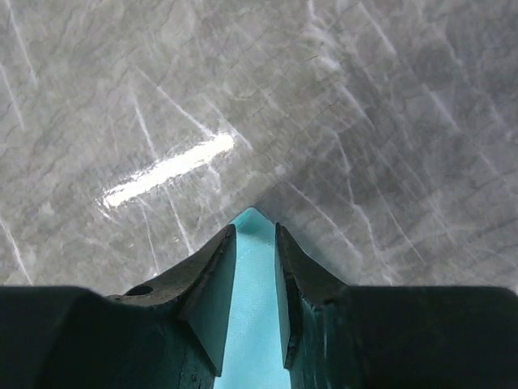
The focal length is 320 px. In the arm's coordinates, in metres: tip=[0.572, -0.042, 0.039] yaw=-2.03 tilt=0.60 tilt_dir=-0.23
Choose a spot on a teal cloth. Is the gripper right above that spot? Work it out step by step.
Teal cloth: at (252, 361)
Going straight down, the gripper lands at: (261, 218)
Gap right in the picture ≈ -0.004 m
Gap up in the picture ≈ -0.090 m
Picture right, in the arm's axes = (cos(yaw), sin(yaw)) = (cos(-2.03), sin(-2.03)) = (-0.443, -0.896)
Picture up, in the arm's axes = (-sin(yaw), cos(yaw)) = (0.896, -0.443)
Move = gap right × picture right + gap up × picture up = -0.004 × (-0.443, -0.896) + (-0.090) × (0.896, -0.443) = (-0.079, 0.043) m
Target = tip + move = (0.572, -0.042) + (-0.079, 0.043) = (0.493, 0.001) m
Distance to move = √((-0.079)² + 0.043²) = 0.090 m
Lined up (within 0.02 m)? 0.090 ≥ 0.02, so no
